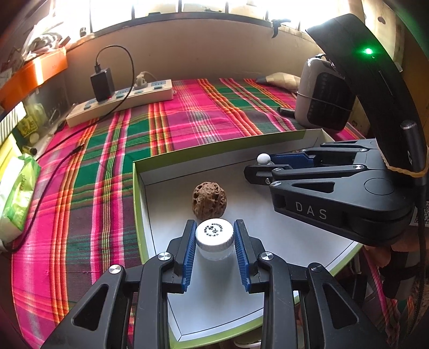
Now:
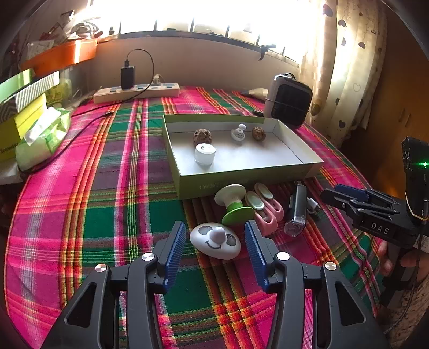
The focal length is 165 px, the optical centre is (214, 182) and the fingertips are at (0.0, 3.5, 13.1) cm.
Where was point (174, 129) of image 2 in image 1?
[159, 177]
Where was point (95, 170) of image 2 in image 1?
[64, 267]
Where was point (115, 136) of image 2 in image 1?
[81, 196]
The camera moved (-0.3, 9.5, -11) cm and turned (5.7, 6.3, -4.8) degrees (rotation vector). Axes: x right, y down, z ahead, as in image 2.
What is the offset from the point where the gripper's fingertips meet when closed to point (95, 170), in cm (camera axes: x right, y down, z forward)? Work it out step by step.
Same point in image 1: (64, 267)
Lens distortion: too large to triangulate
Depth: about 17.9 cm
Right of the camera: about -15.9 cm
Down from the camera: about -1.6 cm
Offset = (right, down, depth) - fingertips = (-15.9, -1.6, 17.9) - (0.0, 3.5, 13.1) = (-15.9, -5.1, 4.8) cm
Would the fingertips close on that exact spot? no
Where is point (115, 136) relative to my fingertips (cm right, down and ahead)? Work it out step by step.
Same point in image 1: (81, 196)
Lens distortion: too large to triangulate
Depth: about 23.8 cm
Right of the camera: about -16.8 cm
Down from the camera: about -7.9 cm
Offset = (right, down, depth) - fingertips = (-16.8, -7.9, 23.8) - (0.0, 3.5, 13.1) = (-16.8, -11.4, 10.7) cm
Would the fingertips close on that exact spot? no
